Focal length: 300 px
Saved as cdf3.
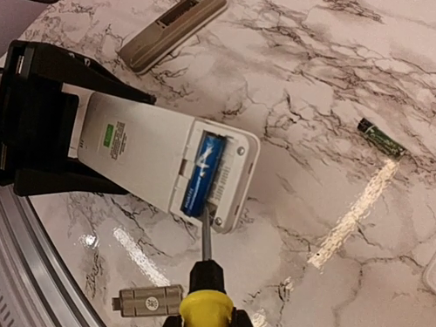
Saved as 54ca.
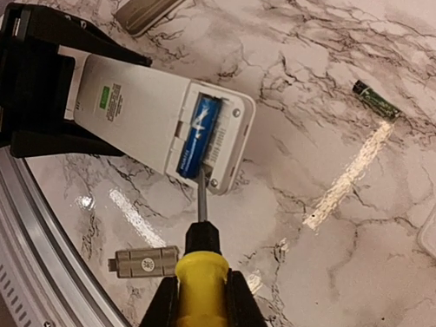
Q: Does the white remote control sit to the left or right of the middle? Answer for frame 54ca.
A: left
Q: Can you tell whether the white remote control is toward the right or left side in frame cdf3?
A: left
